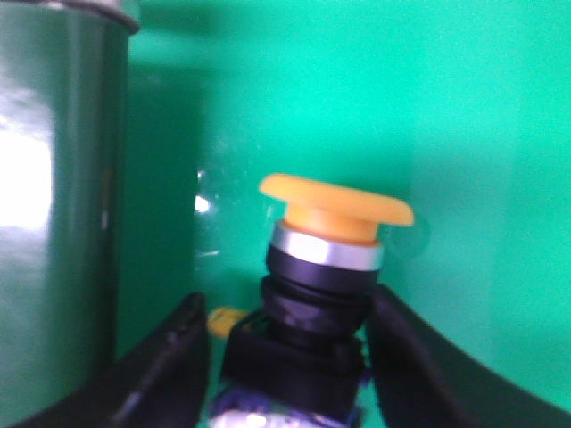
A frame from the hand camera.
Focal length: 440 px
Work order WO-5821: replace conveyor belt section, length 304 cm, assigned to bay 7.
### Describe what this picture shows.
A black object with a flat orange top is seen near blurry dark gripper fingers, with a dark green cylinder to the left, all against a bright green background.

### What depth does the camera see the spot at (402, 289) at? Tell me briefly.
It's roughly 0.161 meters from the lens.

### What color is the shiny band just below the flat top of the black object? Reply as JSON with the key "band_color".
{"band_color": "silver"}

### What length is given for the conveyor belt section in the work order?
The conveyor belt section is listed as 304 cm long.

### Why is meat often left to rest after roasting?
To help it keep its juices

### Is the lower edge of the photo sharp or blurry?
Blurry

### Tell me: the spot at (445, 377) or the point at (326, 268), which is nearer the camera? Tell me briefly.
The spot at (445, 377) is nearer.

